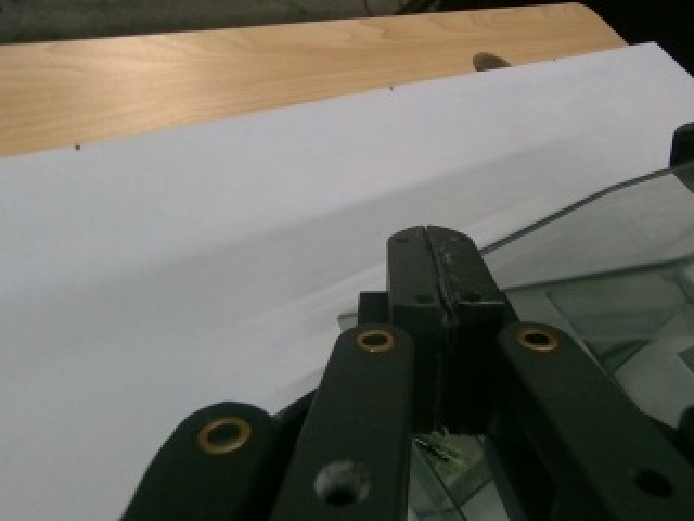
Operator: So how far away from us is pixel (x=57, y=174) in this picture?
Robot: 229 millimetres
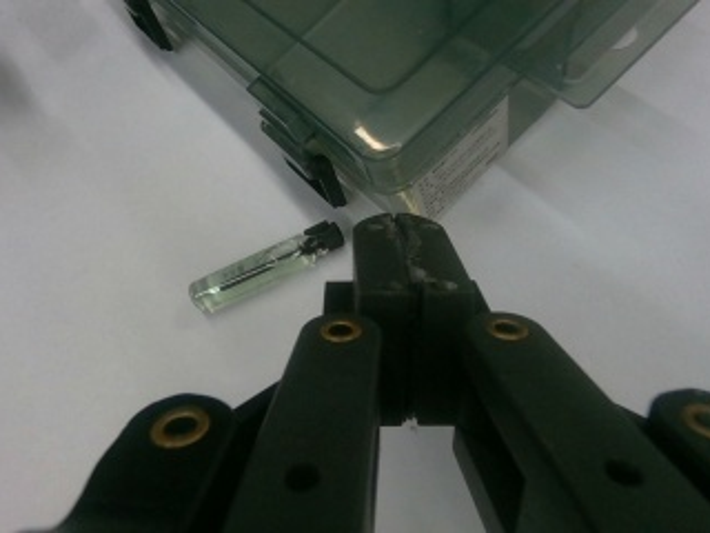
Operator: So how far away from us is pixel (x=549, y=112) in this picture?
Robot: 150 millimetres
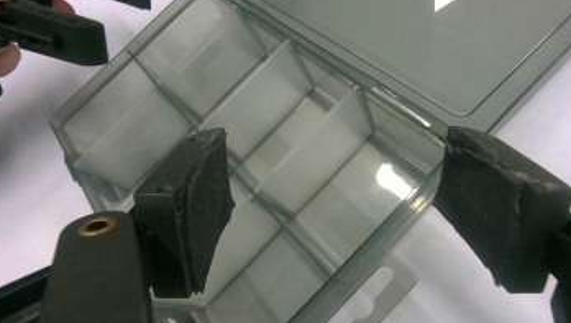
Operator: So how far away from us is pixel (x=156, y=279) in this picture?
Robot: 77 millimetres
